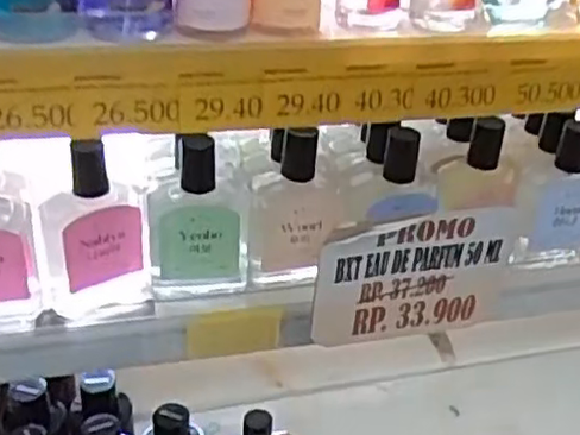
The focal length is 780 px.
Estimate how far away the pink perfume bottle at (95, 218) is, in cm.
46.6
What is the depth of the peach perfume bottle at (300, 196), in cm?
49.8
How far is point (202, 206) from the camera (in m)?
0.466
